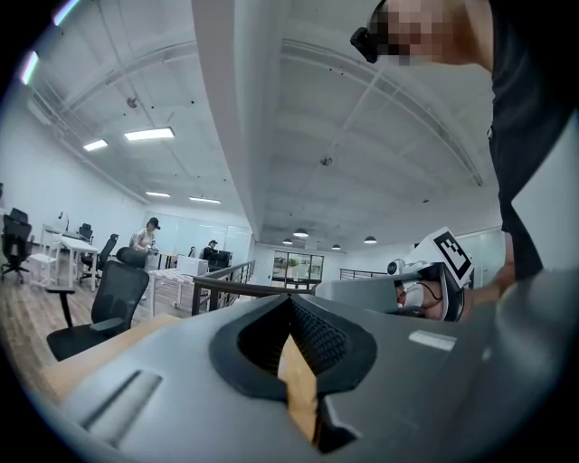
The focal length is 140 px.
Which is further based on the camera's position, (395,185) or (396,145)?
(395,185)

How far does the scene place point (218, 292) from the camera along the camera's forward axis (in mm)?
893

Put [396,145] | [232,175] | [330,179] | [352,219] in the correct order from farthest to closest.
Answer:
[352,219], [330,179], [396,145], [232,175]

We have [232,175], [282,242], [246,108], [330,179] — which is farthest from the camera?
[282,242]

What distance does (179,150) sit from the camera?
2.781 meters

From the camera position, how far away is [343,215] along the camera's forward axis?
5866 mm

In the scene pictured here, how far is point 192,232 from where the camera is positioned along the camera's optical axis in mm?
4574

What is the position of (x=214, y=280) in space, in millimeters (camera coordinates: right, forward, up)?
(-556, 907, -400)

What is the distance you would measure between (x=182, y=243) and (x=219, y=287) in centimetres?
494.5

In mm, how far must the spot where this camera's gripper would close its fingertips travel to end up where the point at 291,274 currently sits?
7147

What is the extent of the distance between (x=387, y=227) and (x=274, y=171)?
5.174 m

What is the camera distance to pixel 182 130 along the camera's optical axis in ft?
7.207

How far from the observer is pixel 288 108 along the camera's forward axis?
6.162 feet

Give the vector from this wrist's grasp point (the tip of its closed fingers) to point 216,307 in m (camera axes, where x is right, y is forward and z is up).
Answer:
(-0.554, 0.757, -0.553)

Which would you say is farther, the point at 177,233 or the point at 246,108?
the point at 177,233

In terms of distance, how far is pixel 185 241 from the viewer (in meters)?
4.416

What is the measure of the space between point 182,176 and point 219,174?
5.132ft

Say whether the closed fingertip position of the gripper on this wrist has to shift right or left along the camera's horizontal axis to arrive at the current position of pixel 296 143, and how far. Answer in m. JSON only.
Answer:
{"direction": "right", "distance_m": 0.137}

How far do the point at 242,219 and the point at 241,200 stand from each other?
10.593ft

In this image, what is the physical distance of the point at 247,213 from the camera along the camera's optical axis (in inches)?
116.77

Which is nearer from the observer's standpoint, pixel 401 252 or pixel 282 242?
pixel 401 252

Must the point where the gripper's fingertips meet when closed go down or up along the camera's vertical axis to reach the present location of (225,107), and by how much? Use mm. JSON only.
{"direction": "up", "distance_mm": 857}

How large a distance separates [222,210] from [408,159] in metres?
6.184

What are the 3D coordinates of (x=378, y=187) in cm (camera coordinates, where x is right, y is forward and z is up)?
(271.4, 364.6, 121.0)

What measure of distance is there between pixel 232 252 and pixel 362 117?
428.7cm

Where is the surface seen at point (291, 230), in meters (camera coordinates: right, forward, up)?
(0.118, 6.967, -0.146)

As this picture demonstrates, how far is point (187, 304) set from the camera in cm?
218.8
